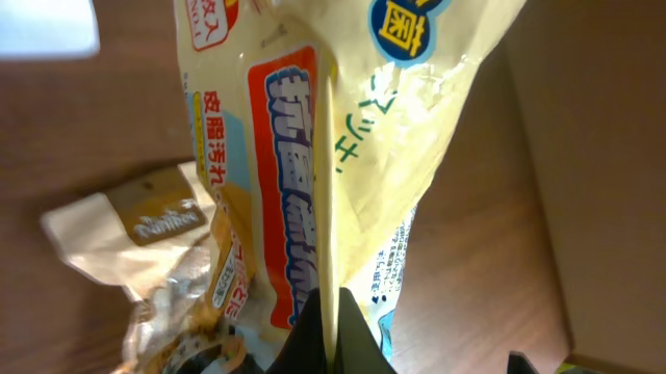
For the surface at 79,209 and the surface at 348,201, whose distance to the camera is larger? the surface at 79,209
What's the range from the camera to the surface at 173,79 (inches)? roughly 13.8 inches
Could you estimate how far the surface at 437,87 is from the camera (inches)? roughly 3.5 inches
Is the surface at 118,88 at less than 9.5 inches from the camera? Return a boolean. false
